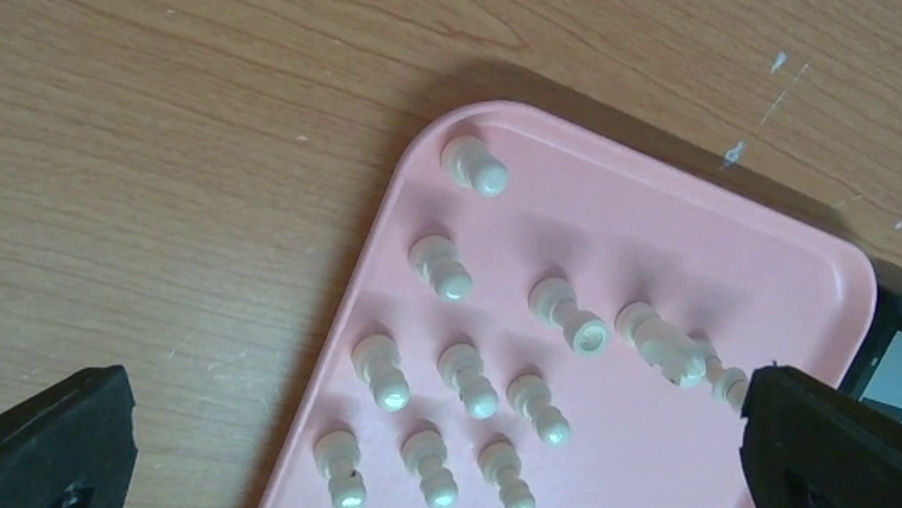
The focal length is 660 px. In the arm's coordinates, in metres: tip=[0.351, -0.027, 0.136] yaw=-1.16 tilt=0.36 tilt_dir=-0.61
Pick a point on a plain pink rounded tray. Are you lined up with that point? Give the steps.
Plain pink rounded tray: pixel (645, 491)
Going straight down, the gripper lands at: (320, 186)
Error right in the image ≈ 0.132 m
Error up in the image ≈ -0.148 m
Image right, in the arm's axes = (cos(yaw), sin(yaw)) = (cos(-1.16), sin(-1.16)) = (0.399, -0.917)
Image up, in the arm's axes = (-sin(yaw), cos(yaw)) = (0.917, 0.399)
Move = error right × image right + error up × image up = 0.132 × (0.399, -0.917) + (-0.148) × (0.917, 0.399) = (-0.083, -0.180) m
Goal = tip + move = (0.351, -0.027) + (-0.083, -0.180) = (0.268, -0.207) m
Length of the move = √((-0.083)² + (-0.180)²) = 0.198 m
Lined up (within 0.02 m)? 0.198 ≥ 0.02, so no
